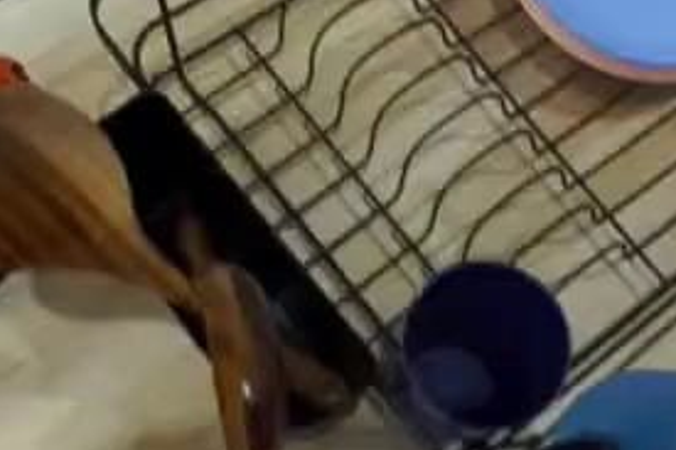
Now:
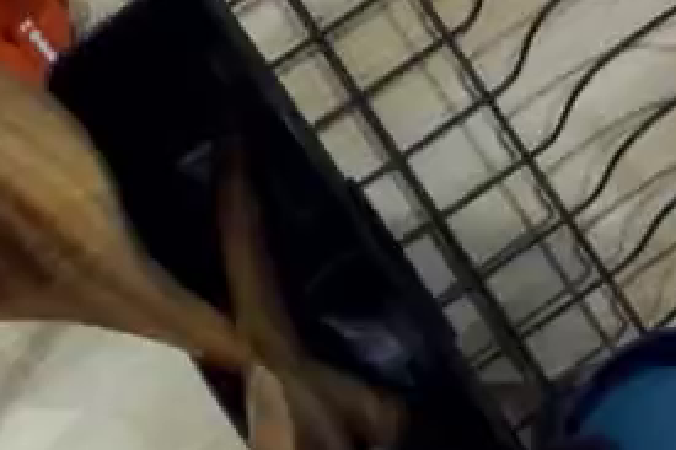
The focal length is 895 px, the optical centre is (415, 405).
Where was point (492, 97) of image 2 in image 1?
[355, 170]
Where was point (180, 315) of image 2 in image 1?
[160, 270]
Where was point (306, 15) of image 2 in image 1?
[223, 128]
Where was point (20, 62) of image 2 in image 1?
hidden
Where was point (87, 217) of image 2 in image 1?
[115, 203]
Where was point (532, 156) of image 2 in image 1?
[385, 209]
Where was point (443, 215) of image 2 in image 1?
[327, 252]
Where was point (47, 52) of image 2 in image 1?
hidden
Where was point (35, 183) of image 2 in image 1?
[87, 182]
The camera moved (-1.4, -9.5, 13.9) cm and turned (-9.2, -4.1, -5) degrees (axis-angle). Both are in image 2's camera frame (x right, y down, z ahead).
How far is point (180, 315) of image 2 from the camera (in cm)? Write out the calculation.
Match in image 1: (160, 270)
Lens distortion: small
Corrected for the turn = (160, 270) rotated by (9.2, 4.1, 5) degrees = (239, 102)
Parallax in y = 102 - 315 = -213 px
Pixels from centre = 102 - 405 = -303 px
Depth = (focal length × move down - pixels from centre × move ahead) / parallax = (895 × (-9.5) - (-303) × 13.9) / (-213) = (-8502.5 - (-4211.7)) / (-213) = -4290.8 / (-213) = 20.1 cm
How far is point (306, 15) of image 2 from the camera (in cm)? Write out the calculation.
Match in image 1: (223, 128)
Lens distortion: small
Corrected for the turn = (223, 128) rotated by (9.2, 4.1, 5) degrees = (311, -49)
Parallax in y = -49 - 15 = -64 px
Pixels from centre = -49 - 405 = -454 px
Depth = (focal length × move down - pixels from centre × move ahead) / parallax = (895 × (-9.5) - (-454) × 13.9) / (-64) = (-8502.5 - (-6310.6)) / (-64) = -2191.9 / (-64) = 34.2 cm
